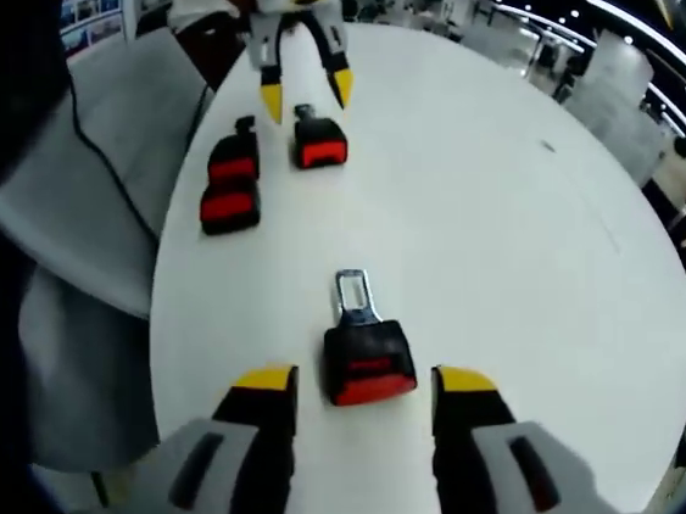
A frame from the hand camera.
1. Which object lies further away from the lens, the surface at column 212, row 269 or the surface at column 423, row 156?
My answer is the surface at column 423, row 156.
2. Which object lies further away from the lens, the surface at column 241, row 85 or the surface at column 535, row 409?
My answer is the surface at column 241, row 85.
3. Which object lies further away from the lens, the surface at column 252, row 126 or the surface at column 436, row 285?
My answer is the surface at column 252, row 126.
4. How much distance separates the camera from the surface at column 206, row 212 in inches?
That's 7.3 in.
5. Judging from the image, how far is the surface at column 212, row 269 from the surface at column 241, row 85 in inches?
approx 16.2 in
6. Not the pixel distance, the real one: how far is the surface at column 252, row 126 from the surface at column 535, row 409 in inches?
I'd say 17.0 in.
